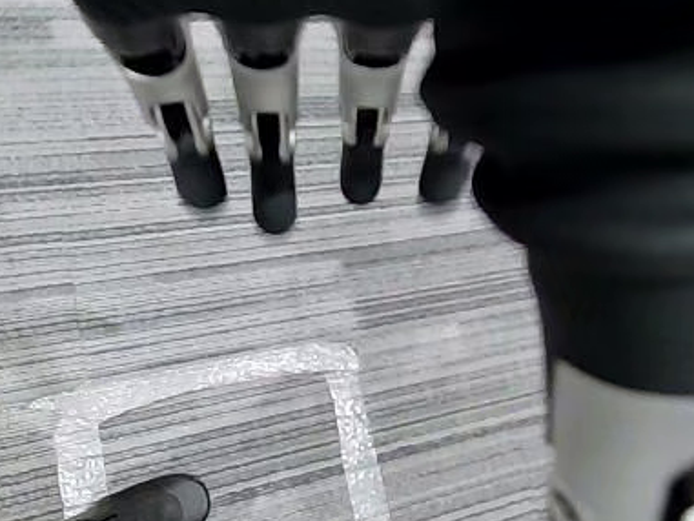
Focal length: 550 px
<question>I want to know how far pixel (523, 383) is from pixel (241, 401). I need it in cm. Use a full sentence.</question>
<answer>In the real scene, pixel (523, 383) and pixel (241, 401) are separated by 34.5 centimeters, point to point.</answer>
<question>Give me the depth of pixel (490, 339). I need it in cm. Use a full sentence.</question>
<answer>From the lens, pixel (490, 339) is about 66.7 centimeters away.</answer>
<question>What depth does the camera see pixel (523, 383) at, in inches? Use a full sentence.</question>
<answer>Measured from the camera, pixel (523, 383) is 26.3 inches away.</answer>
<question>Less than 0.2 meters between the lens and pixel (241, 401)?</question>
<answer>nope</answer>
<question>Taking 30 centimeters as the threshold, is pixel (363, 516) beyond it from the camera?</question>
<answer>yep</answer>
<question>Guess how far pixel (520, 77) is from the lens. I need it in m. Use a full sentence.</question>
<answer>Pixel (520, 77) is at a depth of 0.063 meters.</answer>
